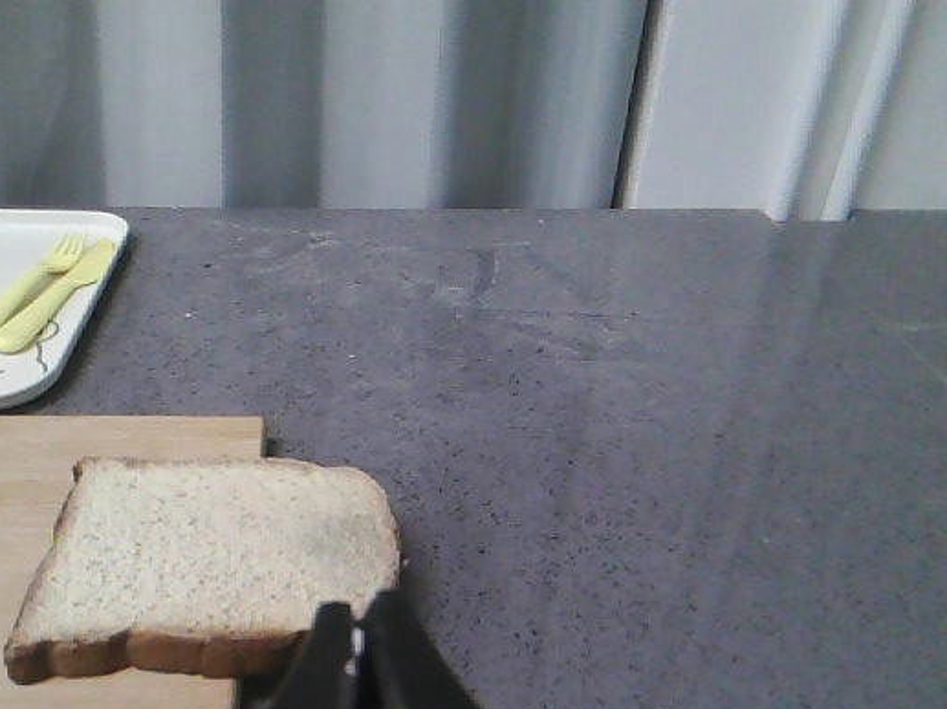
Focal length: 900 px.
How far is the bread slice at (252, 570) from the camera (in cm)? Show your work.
True size ≈ 13.4 cm
Edges: (37, 570), (398, 570)
Size in the image = 398 - 37 = 361 px
Distance = focal length × true size / size in the image = 900 × 13.4 / 361 = 33.4 cm
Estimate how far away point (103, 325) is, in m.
0.570
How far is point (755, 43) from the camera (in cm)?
68.4
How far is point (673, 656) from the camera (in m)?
0.351
